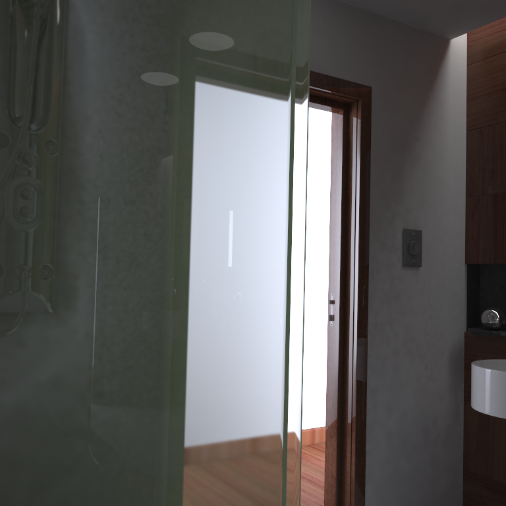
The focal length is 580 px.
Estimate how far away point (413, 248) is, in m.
2.55
